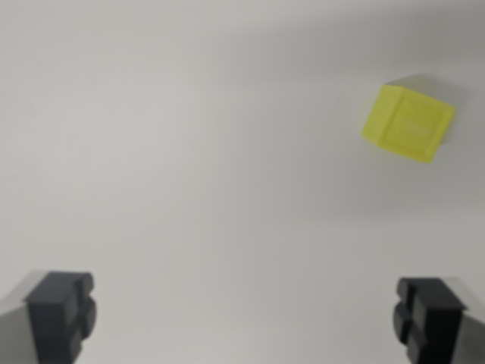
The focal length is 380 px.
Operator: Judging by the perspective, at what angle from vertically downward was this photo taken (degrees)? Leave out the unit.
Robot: 17
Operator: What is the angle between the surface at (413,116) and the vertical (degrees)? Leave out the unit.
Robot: 87
